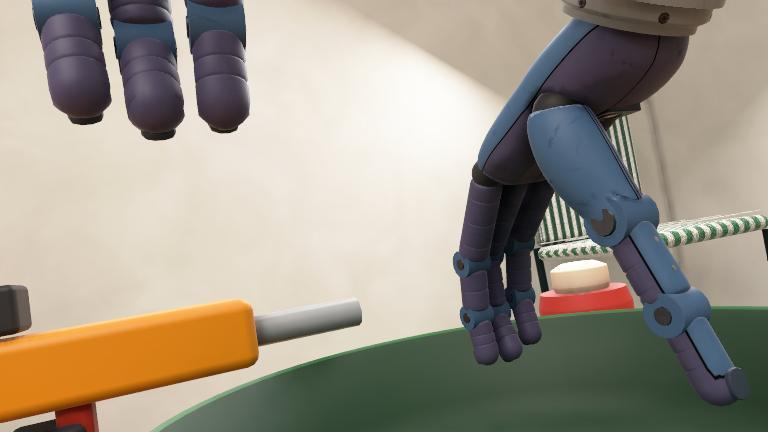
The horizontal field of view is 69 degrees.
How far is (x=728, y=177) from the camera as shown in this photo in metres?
2.812

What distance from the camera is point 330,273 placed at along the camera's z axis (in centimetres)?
235.0

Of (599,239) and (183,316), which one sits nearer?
(599,239)

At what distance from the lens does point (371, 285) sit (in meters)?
2.413

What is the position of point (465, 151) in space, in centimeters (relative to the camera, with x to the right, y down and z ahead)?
(38.9, -30.8, 267.9)

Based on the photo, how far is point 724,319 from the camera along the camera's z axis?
0.425 metres

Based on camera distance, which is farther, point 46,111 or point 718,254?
point 718,254

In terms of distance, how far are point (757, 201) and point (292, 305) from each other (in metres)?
2.249

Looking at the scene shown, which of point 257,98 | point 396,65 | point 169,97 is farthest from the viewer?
point 396,65

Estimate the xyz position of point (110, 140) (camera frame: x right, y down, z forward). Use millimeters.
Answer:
(-1019, -281, 2088)

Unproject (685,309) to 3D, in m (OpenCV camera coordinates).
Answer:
(0.108, 0.033, 0.200)

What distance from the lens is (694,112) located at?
2.938 m

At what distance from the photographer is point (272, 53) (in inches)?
93.34

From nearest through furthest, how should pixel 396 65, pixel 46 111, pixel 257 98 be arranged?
1. pixel 46 111
2. pixel 257 98
3. pixel 396 65

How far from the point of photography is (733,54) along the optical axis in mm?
2715

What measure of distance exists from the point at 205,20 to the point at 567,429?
43.9 cm

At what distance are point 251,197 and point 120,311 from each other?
2.092 feet

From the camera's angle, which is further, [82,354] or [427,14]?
[427,14]

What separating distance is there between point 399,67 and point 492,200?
2.402m

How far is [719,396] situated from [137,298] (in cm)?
213.9

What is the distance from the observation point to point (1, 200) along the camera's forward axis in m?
1.933

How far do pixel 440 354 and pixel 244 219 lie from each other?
183.0 cm

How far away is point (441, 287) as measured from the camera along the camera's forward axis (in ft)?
8.337
